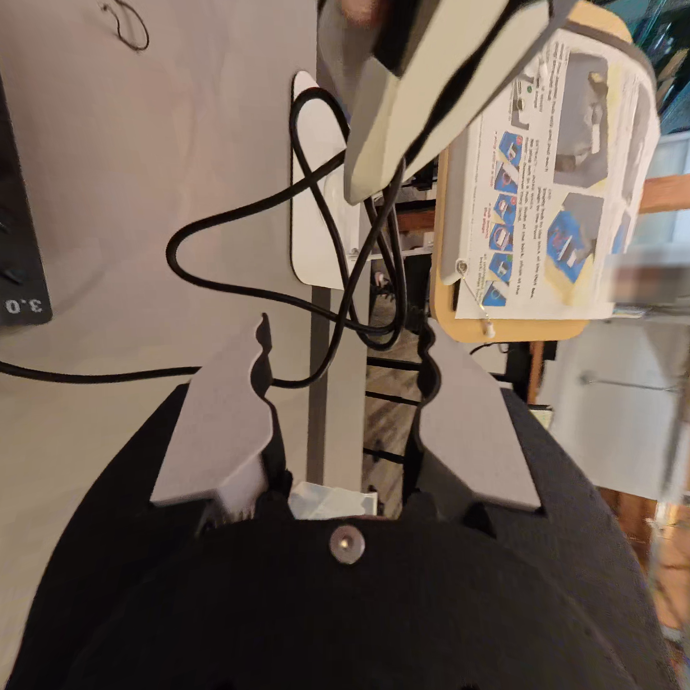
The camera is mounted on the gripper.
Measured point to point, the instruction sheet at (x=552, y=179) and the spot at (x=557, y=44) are 12.2 cm apart.
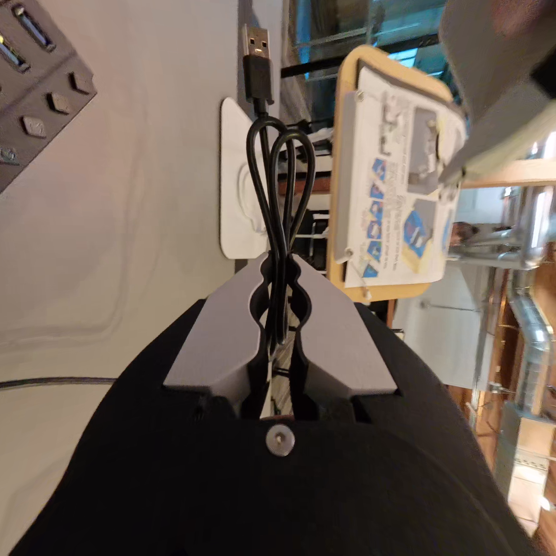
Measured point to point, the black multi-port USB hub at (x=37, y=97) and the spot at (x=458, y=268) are 485.4 cm apart.
